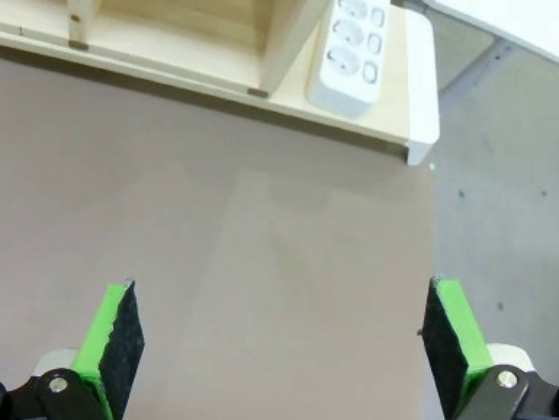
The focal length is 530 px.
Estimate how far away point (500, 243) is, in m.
1.749
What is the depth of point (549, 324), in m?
1.672
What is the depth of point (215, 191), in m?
0.545
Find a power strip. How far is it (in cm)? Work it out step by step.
Position in the image: (362, 44)
Edges: (324, 39), (383, 56)
Size in pixels = √((383 − 324)² + (56 − 39)²) = 61 px
Actual size ≈ 6.9 cm
Distance = focal length × actual size ÷ size in pixels = 530 × 6.9 ÷ 61 = 60.0 cm
